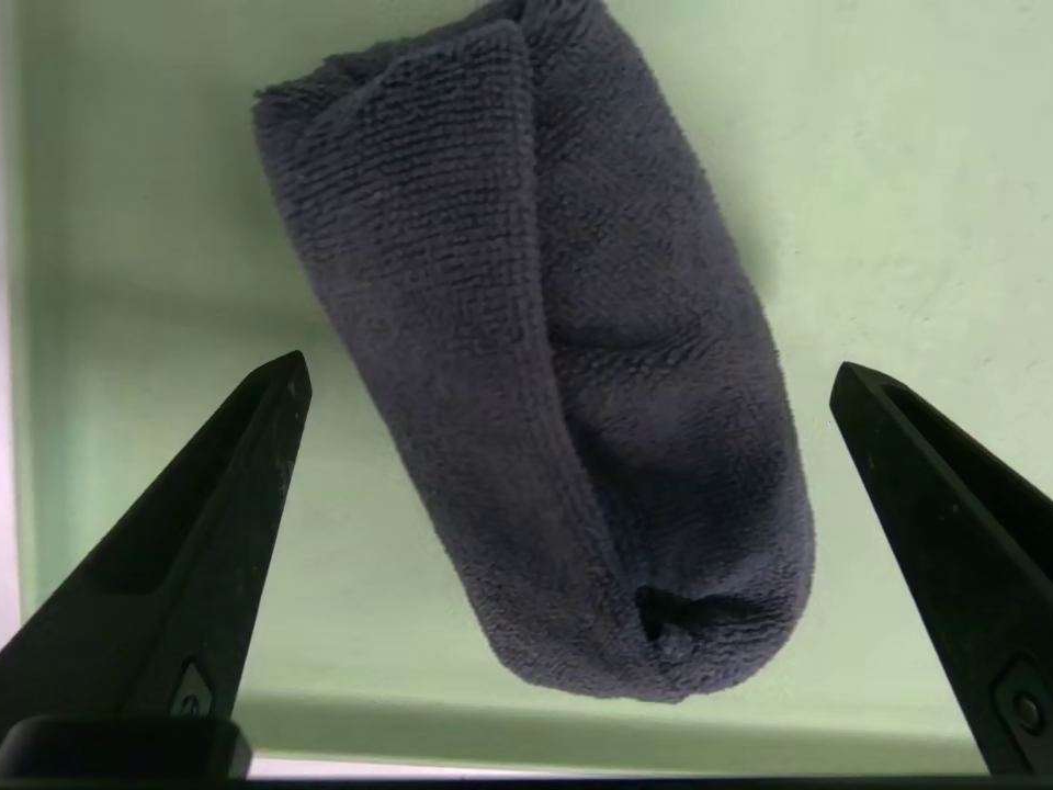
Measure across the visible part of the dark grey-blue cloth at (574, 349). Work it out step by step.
Real span ~ 5.8 cm
Endpoints: (393, 439), (741, 268)
Span in pixels = sqrt((741 - 393)**2 + (439 - 268)**2) = 388 px
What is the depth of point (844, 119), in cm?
13.6
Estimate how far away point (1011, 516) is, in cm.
8.6
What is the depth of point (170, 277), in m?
0.130
